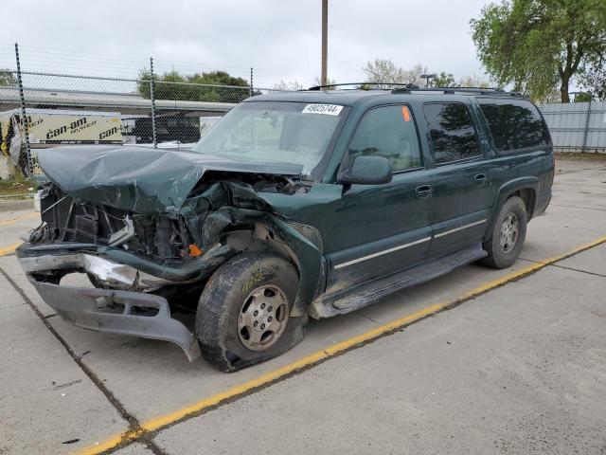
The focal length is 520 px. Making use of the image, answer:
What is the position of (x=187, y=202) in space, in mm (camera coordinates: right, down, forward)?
(-686, -148, 3047)

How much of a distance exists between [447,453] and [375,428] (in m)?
0.40

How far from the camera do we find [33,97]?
1681 centimetres

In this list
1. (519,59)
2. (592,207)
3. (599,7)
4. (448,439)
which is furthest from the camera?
(519,59)

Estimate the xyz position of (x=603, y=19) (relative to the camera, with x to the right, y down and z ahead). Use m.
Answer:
(11.22, -7.76, 19.23)

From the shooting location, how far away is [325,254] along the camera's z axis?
369 centimetres

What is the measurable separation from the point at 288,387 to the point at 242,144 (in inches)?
80.7

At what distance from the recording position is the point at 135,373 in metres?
3.40

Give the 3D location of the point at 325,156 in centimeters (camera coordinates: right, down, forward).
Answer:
(16, -51, 376)

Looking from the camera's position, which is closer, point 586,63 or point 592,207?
point 592,207

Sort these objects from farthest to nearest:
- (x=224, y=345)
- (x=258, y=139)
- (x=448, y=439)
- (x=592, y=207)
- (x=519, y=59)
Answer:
(x=519, y=59) → (x=592, y=207) → (x=258, y=139) → (x=224, y=345) → (x=448, y=439)

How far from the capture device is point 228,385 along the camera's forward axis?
10.7 ft

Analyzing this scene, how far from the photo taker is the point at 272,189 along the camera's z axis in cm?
343

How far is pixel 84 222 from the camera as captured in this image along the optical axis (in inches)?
140

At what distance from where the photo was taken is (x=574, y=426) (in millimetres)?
2885

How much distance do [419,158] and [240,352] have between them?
2.24 m

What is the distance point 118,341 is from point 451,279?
3348 mm

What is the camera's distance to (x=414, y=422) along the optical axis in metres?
2.90

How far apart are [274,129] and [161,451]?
101 inches

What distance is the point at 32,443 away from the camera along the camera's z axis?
2.68m

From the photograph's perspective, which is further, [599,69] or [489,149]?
[599,69]

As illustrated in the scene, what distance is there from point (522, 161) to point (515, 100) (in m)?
0.73

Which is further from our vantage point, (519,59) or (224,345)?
(519,59)
